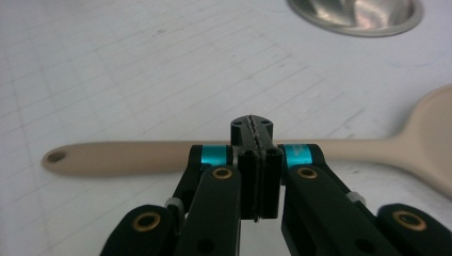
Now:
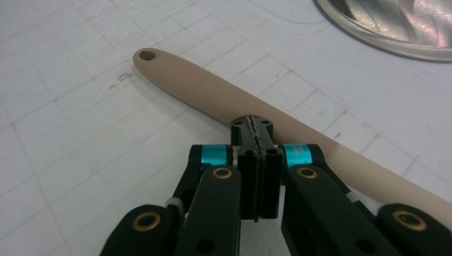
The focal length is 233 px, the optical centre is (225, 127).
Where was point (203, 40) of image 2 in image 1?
[210, 16]
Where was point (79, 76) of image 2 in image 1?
[133, 30]
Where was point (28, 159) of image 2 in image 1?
[104, 65]
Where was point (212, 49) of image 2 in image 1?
[215, 21]
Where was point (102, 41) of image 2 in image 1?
[148, 13]
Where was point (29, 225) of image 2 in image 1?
[106, 91]
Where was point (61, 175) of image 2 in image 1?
[122, 72]
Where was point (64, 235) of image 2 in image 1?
[124, 95]
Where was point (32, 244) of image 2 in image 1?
[108, 98]
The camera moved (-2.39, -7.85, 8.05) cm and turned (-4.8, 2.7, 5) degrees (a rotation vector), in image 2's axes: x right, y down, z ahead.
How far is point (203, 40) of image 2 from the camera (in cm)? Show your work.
Same point in image 1: (210, 16)
Lens distortion: small
Corrected for the turn = (210, 16) rotated by (4.8, -2.7, -5) degrees = (187, -7)
Disparity in y = -7 - 40 = -47 px
Pixels from centre = -7 - 127 = -134 px
Depth = (focal length * move down - pixels from centre * move ahead) / disparity = (233 * (-7.85) - (-134) * 8.05) / (-47) = (-1829.05 - (-1078.7)) / (-47) = -750.35 / (-47) = 16.0 cm
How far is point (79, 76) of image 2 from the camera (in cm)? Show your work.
Same point in image 1: (133, 30)
Lens distortion: small
Corrected for the turn = (133, 30) rotated by (4.8, -2.7, -5) degrees = (107, 13)
Disparity in y = 13 - 76 = -63 px
Pixels from centre = 13 - 127 = -114 px
Depth = (focal length * move down - pixels from centre * move ahead) / disparity = (233 * (-7.85) - (-114) * 8.05) / (-63) = (-1829.05 - (-917.7)) / (-63) = -911.35 / (-63) = 14.5 cm
